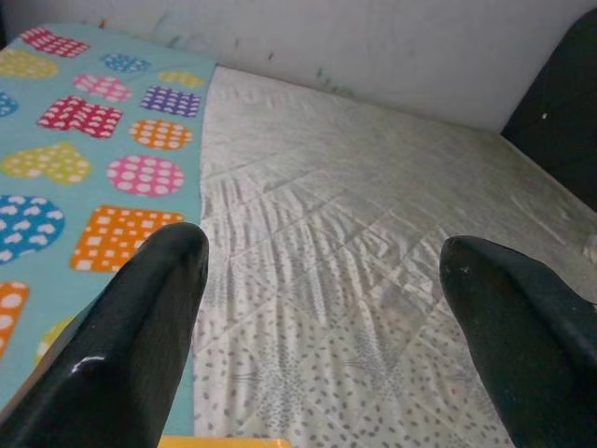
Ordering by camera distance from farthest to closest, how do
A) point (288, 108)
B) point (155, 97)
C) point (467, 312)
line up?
point (288, 108) → point (155, 97) → point (467, 312)

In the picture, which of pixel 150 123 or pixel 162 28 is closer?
pixel 150 123

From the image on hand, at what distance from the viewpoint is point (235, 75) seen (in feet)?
3.854

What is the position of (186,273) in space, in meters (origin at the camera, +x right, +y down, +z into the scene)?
(-0.026, 0.011, 0.085)

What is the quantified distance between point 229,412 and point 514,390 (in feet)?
1.229

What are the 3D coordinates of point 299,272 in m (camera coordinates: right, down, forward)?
(-0.004, 0.074, 0.580)

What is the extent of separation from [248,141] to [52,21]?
73.9cm

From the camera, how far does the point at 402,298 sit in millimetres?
602

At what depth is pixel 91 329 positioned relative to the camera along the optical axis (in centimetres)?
6.0

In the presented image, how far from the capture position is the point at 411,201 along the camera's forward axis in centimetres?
87.0

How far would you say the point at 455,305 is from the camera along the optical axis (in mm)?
95

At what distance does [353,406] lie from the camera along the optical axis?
432mm

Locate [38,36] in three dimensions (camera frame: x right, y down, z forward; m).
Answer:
(-0.633, -0.449, 0.912)

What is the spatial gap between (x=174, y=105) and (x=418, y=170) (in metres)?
0.639

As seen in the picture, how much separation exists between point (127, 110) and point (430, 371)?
0.753m

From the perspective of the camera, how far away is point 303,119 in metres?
1.058

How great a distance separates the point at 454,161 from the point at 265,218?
755 mm

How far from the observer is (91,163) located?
2.088 ft

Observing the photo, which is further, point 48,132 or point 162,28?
point 162,28

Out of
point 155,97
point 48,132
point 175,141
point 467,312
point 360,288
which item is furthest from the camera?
point 155,97

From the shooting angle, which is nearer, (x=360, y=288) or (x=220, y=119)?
(x=360, y=288)

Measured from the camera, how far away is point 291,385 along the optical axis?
1.416 ft

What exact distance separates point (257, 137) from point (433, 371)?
24.44 inches
